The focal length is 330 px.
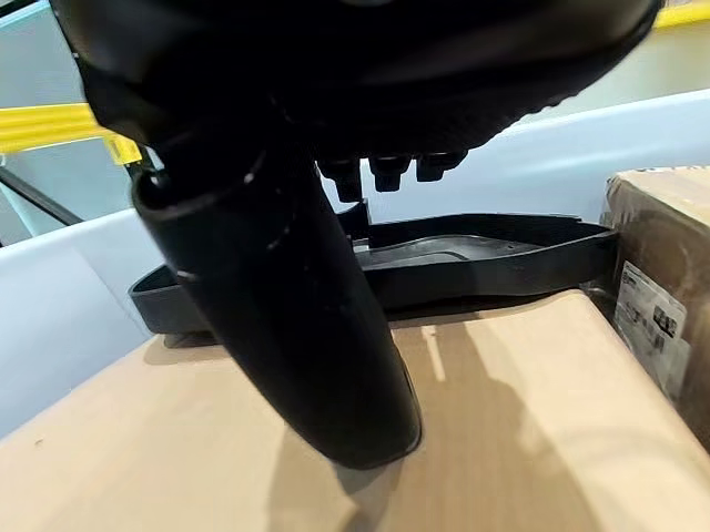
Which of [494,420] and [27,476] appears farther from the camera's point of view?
[27,476]

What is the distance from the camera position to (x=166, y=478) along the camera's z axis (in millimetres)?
112

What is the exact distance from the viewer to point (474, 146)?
0.075 metres

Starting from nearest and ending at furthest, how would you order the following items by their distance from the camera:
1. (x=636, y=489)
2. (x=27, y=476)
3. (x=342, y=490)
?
(x=636, y=489) < (x=342, y=490) < (x=27, y=476)

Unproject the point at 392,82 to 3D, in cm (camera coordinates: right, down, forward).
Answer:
(0.6, -3.2, 5.4)

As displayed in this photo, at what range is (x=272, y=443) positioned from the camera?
10.9 cm

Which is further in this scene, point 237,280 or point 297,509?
point 297,509

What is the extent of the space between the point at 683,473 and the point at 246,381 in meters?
0.137

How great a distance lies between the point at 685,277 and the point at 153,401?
0.214 metres

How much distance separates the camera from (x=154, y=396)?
0.158 metres

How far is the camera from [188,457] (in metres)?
0.119

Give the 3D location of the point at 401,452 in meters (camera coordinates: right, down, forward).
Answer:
(0.012, 0.045, 0.084)

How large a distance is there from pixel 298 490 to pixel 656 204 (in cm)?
16.3

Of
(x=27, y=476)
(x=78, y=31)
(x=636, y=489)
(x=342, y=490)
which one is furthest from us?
(x=27, y=476)

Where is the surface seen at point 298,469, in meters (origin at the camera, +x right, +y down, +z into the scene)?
(-0.015, 0.055, 0.094)

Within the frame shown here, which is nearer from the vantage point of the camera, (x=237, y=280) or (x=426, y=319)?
(x=237, y=280)

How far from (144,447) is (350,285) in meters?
0.118

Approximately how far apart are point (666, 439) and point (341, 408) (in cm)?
7.0

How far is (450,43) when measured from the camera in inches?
1.90

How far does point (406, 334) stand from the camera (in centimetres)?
14.4

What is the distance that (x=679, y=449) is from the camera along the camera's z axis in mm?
67

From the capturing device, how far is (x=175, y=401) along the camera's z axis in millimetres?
150
